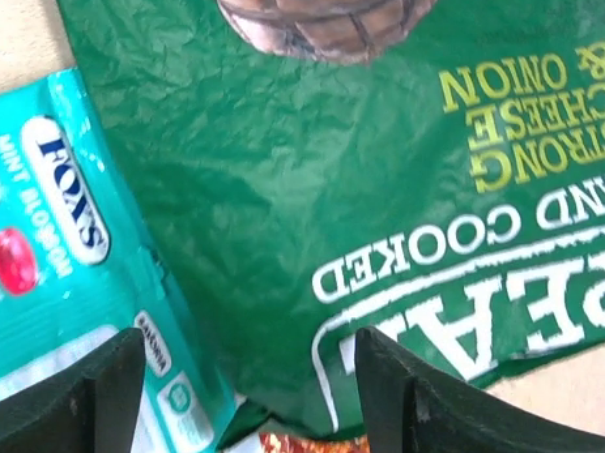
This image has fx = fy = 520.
[INFO] L/R of the green bag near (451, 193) w.r.t. gripper: right
[INFO] forward gripper travel left to the green bag: 36 mm
